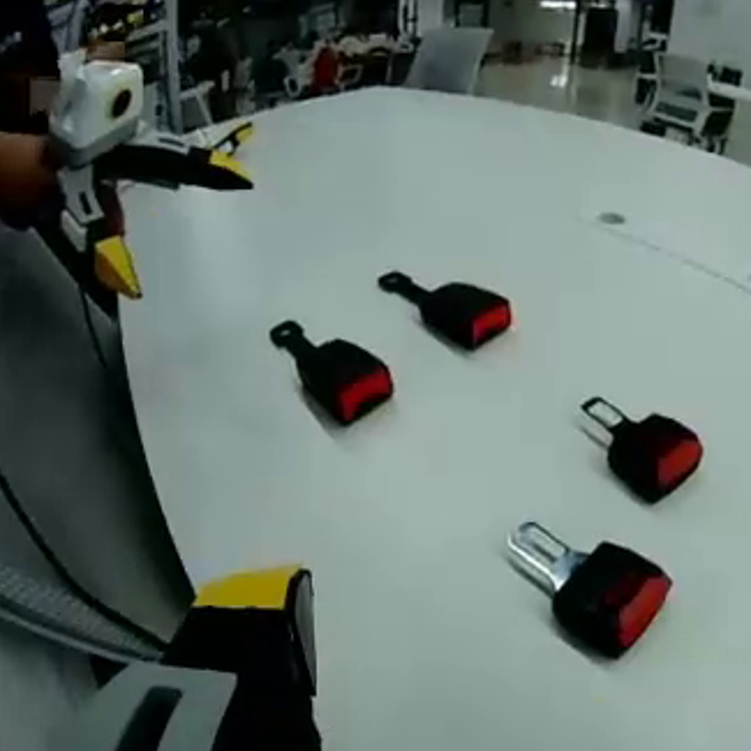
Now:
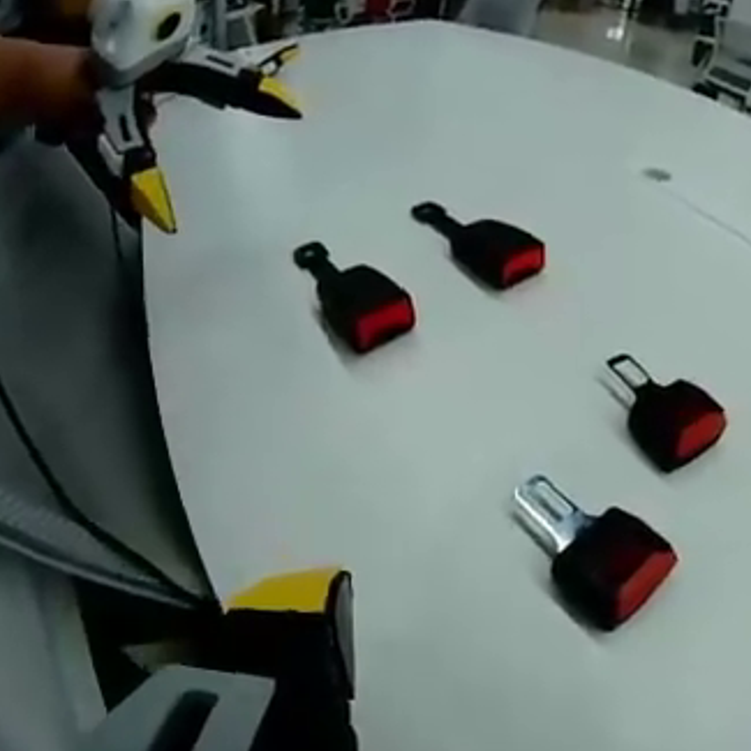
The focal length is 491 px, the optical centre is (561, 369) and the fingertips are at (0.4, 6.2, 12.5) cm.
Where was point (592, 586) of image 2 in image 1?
[593, 619]
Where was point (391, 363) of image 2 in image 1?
[374, 432]
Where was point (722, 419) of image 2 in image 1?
[698, 446]
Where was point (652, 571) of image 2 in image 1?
[649, 598]
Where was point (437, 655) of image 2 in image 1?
[449, 698]
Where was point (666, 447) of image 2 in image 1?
[648, 479]
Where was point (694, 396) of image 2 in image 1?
[668, 427]
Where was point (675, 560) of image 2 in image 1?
[670, 585]
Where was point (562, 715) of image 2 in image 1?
[580, 743]
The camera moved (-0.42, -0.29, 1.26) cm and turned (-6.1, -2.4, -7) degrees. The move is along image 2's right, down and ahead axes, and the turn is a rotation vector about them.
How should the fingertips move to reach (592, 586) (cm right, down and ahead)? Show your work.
Same point in image 1: (593, 619)
Lens distortion: too large to triangulate
Depth by eye ≈ 22.6 cm
Right of the camera ≈ 1.5 cm
Down from the camera ≈ 10.8 cm
Offset = (right, down, depth) - fingertips = (1.5, 10.8, 22.6) - (0.4, 6.2, 12.5) = (1.1, 4.6, 10.1) cm
Would the fingertips close on that exact spot? no
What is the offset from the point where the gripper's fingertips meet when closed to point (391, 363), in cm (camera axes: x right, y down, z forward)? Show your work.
Same point in image 1: (374, 432)
Lens distortion: small
Without the rotation = (374, 432) rotated by (6.1, 2.4, 7) degrees = (395, 357)
Shift in y = 357 - 363 = -6 px, too small to triangulate
Depth by eye ≈ 33.4 cm
Right of the camera ≈ -12.1 cm
Down from the camera ≈ -0.4 cm
Offset = (right, down, depth) - fingertips = (-12.1, -0.4, 33.4) - (0.4, 6.2, 12.5) = (-12.5, -6.6, 20.9) cm
Would the fingertips close on that exact spot? no
